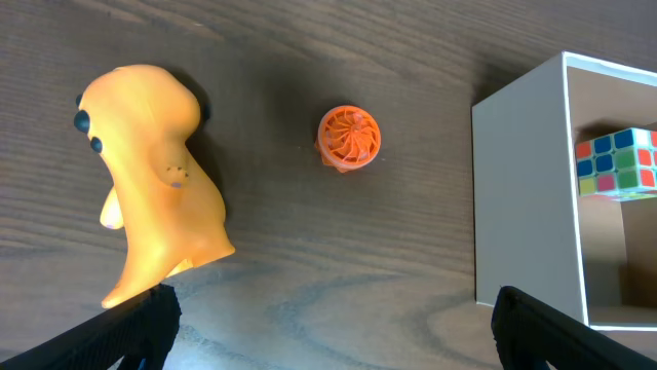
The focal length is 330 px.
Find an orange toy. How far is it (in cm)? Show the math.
Pixel: (138, 117)
Edge pixels: (120, 68), (168, 276)
Apparent size = √((168 - 120)² + (276 - 68)²) = 213 px
Real size ≈ 12.8 cm
Distance = focal length × real size / apparent size = 330 × 12.8 / 213 = 19.8 cm
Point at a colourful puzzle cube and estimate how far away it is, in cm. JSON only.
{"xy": [617, 157], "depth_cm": 30.8}
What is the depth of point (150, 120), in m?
0.199
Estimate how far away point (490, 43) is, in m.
0.352
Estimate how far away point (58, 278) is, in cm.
22.1
